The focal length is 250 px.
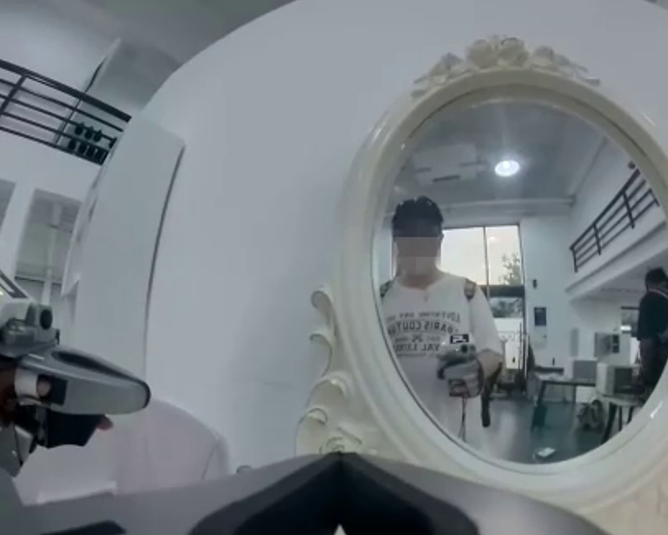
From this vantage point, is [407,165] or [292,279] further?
[292,279]

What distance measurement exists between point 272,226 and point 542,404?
556 millimetres

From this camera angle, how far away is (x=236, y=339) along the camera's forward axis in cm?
49.6

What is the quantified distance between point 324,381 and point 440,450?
175mm

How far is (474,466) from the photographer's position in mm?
195

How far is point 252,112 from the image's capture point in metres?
0.74

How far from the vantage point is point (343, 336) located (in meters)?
0.32

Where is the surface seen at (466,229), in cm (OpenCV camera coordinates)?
(18.7, -6.0, 33.6)

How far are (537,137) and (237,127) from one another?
0.79 m

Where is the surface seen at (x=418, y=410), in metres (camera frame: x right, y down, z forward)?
(0.103, 0.168, 0.253)

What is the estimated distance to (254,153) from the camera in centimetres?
65.2

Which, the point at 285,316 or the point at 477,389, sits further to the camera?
the point at 285,316

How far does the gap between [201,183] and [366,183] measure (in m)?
0.64

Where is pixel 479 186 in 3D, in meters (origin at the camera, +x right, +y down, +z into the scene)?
(0.213, -0.129, 0.345)

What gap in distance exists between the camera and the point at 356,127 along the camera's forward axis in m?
0.49

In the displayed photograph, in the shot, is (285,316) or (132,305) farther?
(132,305)

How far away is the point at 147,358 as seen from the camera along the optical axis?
2.302 ft

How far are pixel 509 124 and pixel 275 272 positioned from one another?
48.9cm

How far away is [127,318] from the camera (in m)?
0.69

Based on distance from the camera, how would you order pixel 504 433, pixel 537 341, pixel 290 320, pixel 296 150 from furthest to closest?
pixel 296 150
pixel 290 320
pixel 537 341
pixel 504 433

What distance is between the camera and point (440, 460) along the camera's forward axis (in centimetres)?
21.0

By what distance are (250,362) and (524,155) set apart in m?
0.60

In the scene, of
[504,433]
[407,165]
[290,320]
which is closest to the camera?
[504,433]
